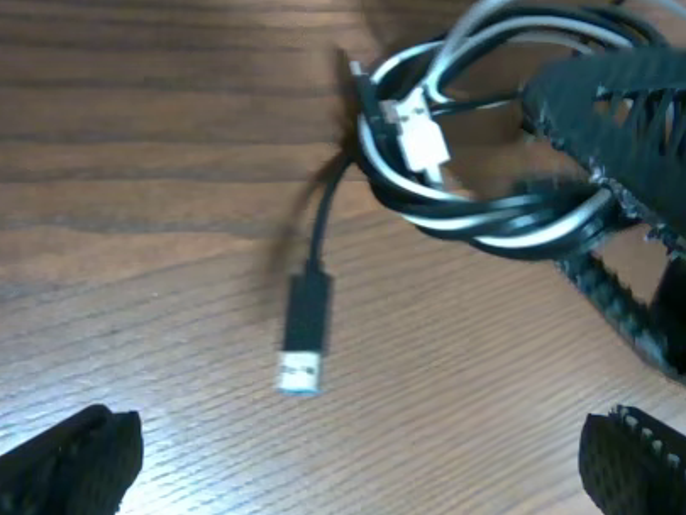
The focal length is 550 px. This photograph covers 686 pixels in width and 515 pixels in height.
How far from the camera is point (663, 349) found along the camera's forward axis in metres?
0.168

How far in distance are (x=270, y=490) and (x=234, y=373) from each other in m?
0.046

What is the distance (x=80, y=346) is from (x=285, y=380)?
0.064 m

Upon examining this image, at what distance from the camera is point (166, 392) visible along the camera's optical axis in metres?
0.186

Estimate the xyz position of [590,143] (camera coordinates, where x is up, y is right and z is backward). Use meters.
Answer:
(0.024, 0.052, -0.113)

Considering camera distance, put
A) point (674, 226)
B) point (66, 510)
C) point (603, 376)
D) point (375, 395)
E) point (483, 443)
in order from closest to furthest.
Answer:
1. point (66, 510)
2. point (674, 226)
3. point (375, 395)
4. point (483, 443)
5. point (603, 376)

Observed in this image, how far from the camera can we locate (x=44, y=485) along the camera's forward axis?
0.076 meters

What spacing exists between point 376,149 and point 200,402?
0.108 metres

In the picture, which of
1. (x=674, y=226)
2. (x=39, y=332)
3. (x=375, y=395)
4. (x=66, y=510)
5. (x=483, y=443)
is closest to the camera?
(x=66, y=510)

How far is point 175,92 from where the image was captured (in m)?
0.186

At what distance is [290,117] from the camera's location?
0.207 meters

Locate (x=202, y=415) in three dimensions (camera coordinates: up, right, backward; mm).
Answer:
(-54, -48, -192)

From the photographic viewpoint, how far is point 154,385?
0.184 meters

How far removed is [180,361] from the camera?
0.617ft

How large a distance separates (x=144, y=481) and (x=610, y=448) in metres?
0.148

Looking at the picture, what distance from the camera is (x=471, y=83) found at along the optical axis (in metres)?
0.251

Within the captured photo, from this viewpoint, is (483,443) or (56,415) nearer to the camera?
(56,415)

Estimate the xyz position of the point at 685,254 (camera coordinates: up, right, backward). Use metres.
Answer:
(0.001, 0.068, -0.106)

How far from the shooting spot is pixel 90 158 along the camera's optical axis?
0.174 metres

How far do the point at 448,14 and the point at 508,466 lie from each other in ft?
0.706

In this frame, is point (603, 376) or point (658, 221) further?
point (603, 376)

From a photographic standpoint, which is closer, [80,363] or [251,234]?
[80,363]

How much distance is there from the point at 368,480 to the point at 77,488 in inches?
6.30
